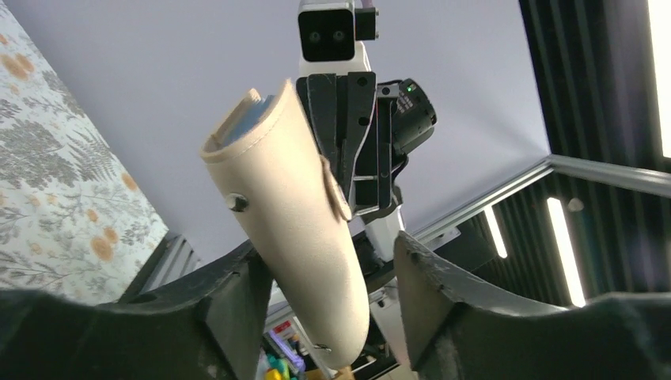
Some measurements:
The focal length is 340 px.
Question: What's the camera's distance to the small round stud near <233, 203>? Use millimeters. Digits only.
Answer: 93

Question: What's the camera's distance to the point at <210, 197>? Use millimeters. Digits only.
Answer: 759

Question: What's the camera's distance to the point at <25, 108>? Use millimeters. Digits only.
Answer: 478

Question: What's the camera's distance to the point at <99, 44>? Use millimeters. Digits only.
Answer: 638

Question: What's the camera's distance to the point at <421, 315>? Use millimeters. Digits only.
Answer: 98

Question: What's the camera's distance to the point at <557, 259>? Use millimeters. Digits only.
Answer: 3205

